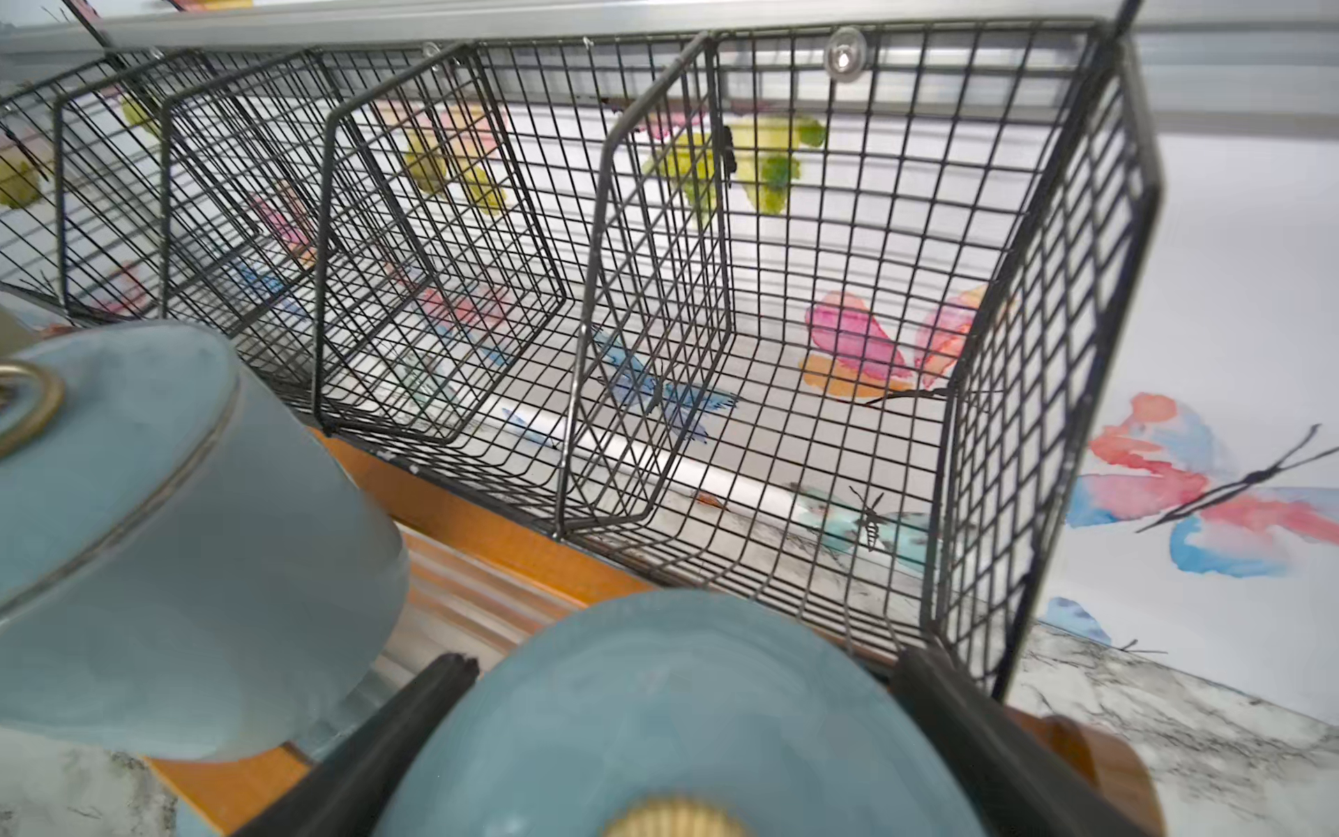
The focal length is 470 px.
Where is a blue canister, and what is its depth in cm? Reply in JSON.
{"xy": [206, 568], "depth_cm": 9.8}
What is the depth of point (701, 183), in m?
0.233
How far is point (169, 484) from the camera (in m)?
0.091
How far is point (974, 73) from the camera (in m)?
0.142
